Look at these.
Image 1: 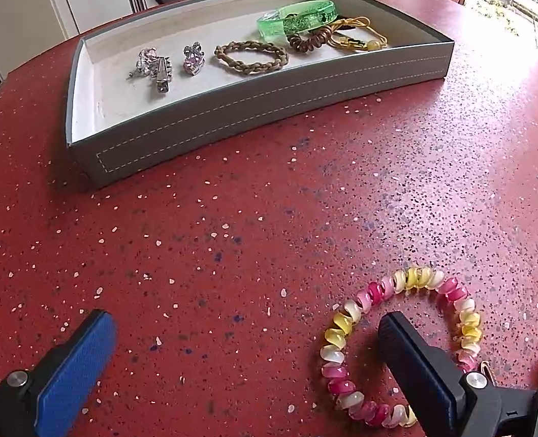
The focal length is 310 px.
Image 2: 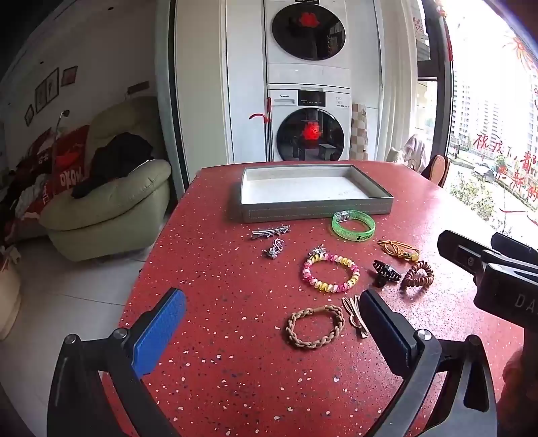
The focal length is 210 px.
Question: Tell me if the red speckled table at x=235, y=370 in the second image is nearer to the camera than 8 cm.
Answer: no

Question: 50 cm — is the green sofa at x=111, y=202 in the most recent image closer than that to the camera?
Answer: no

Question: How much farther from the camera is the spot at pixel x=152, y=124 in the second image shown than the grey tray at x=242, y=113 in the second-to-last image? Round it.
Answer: 99 cm

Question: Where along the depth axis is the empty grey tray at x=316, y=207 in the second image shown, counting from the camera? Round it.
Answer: approx. 34 cm

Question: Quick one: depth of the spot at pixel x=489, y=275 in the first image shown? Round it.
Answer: approx. 13 cm

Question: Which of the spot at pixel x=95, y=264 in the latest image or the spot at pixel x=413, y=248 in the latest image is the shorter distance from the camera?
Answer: the spot at pixel x=413, y=248 in the latest image

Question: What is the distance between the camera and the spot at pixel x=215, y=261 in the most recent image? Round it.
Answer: approx. 28 cm

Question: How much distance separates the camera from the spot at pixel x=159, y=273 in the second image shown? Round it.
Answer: approx. 26 cm

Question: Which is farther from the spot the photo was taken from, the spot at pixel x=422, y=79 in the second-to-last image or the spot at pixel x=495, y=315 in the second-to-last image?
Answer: the spot at pixel x=422, y=79 in the second-to-last image

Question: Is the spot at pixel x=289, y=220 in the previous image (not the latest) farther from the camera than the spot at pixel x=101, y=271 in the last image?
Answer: no

